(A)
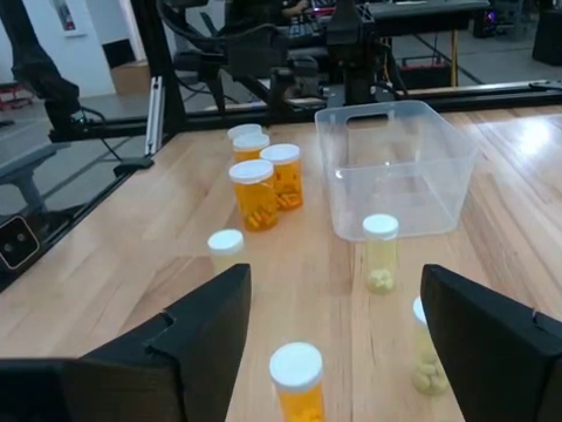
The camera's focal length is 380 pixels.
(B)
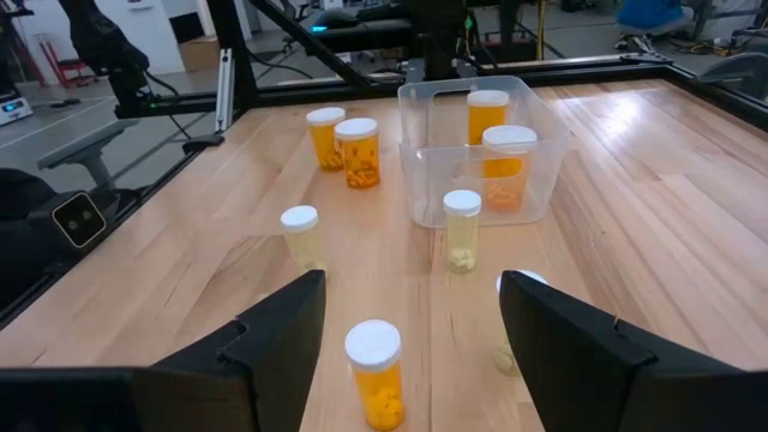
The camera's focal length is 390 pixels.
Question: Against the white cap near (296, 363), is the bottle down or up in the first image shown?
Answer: up

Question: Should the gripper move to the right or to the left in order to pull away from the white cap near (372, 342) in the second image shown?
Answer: right

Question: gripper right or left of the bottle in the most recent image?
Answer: left

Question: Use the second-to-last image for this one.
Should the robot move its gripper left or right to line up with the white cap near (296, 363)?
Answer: left

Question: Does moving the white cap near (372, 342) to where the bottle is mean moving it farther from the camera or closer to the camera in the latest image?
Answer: farther

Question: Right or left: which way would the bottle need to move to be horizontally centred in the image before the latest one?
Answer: left

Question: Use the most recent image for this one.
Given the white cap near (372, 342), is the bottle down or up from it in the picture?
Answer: up

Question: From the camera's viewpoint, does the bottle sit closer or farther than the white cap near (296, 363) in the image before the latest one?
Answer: farther

